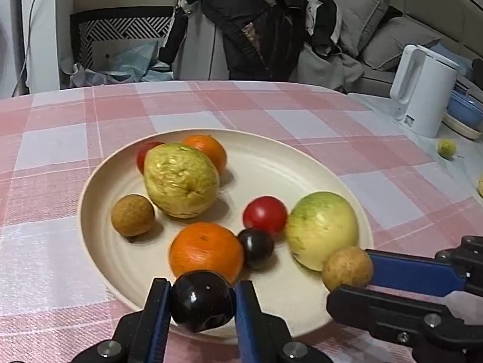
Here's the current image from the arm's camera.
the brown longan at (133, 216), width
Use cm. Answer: Width-wise, the brown longan at (133, 216) comes in at 2.8 cm.
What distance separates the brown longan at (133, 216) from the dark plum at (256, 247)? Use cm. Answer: A string stretched from the brown longan at (133, 216) to the dark plum at (256, 247) would measure 7.5 cm.
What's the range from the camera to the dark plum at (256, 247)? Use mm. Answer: The range from the camera to the dark plum at (256, 247) is 182 mm.
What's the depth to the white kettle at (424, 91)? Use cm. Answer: Along the camera's viewing axis, the white kettle at (424, 91) is 60.0 cm out.
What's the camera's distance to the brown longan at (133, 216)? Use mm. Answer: The brown longan at (133, 216) appears at a camera distance of 186 mm.
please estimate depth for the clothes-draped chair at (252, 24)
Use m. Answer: The clothes-draped chair at (252, 24) has a depth from the camera of 0.778 m.
